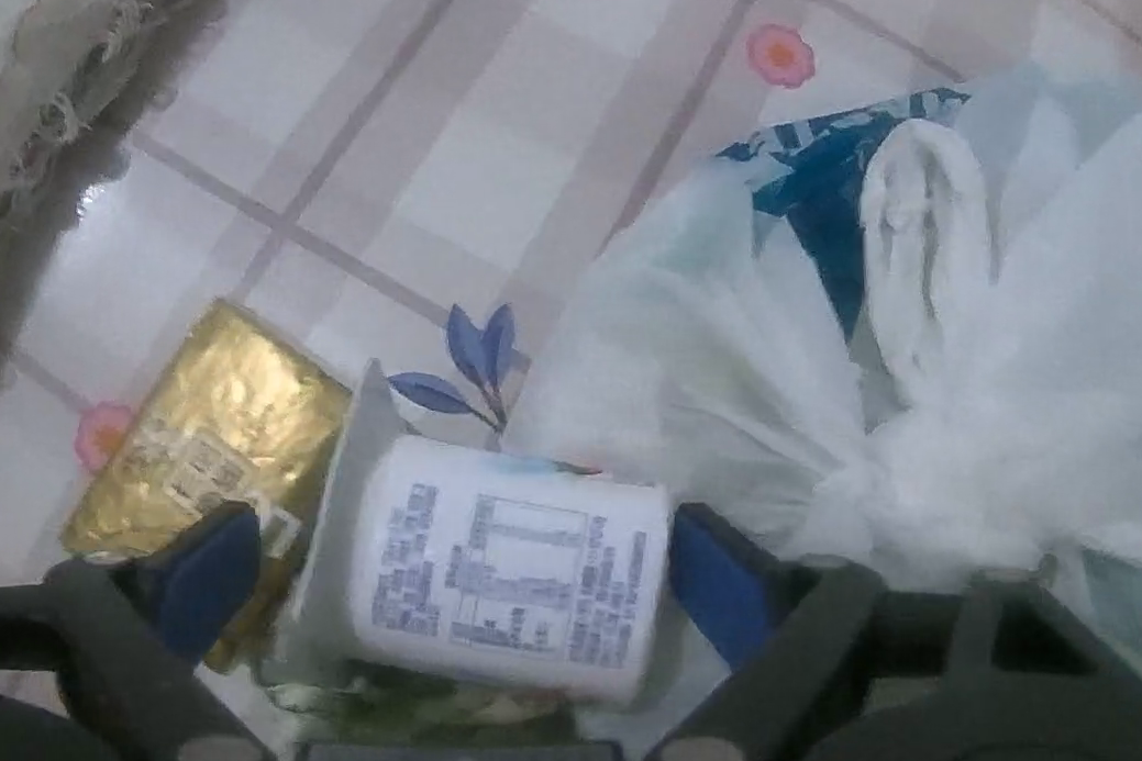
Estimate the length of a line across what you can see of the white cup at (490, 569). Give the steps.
Real span ≈ 6.2 cm
Opposite edges: (320, 517), (655, 621)
Apparent span = √((655 - 320)² + (621 - 517)²) = 351 px
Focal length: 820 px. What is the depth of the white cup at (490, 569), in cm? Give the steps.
Distance = focal length · real span / apparent span = 820 · 6.2 / 351 = 14.5 cm
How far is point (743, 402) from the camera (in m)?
0.14
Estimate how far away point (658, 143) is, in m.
0.22
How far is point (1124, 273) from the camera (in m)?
0.10
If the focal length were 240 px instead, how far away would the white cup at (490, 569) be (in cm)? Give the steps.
Distance = focal length · real span / apparent span = 240 · 6.2 / 351 = 4.2 cm
